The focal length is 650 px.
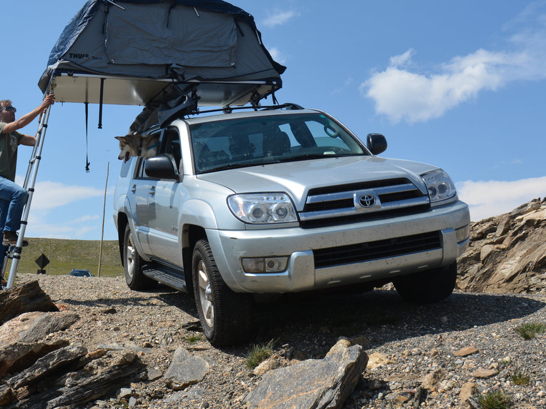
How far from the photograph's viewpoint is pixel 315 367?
4.59 meters

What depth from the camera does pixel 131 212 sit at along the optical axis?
326 inches

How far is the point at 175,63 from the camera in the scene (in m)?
9.54

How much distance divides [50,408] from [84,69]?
212 inches

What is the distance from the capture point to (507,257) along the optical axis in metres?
11.8

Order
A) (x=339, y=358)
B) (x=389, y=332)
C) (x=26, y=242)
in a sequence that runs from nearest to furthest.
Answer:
(x=339, y=358)
(x=389, y=332)
(x=26, y=242)

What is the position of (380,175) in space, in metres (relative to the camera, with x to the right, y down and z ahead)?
(0.91, -0.25, 5.56)

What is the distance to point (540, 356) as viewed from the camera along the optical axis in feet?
15.1

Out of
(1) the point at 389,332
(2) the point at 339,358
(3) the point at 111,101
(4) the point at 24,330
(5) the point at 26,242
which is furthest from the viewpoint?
(3) the point at 111,101

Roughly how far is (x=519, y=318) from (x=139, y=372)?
325 cm

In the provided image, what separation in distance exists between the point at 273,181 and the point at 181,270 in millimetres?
1630

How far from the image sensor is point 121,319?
7.61 meters

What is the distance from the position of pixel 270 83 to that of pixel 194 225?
4.98 metres

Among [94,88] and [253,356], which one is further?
[94,88]

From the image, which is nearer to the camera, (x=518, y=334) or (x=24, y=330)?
(x=518, y=334)

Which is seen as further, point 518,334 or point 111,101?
point 111,101

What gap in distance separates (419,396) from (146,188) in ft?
14.1

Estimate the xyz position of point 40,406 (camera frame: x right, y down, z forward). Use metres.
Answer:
(-1.85, 1.61, 5.15)

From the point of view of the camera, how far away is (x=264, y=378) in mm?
4738

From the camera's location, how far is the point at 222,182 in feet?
18.4

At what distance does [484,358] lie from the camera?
4692 mm

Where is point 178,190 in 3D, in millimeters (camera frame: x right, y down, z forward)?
(-924, -141, 6275)

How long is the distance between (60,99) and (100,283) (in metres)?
3.17
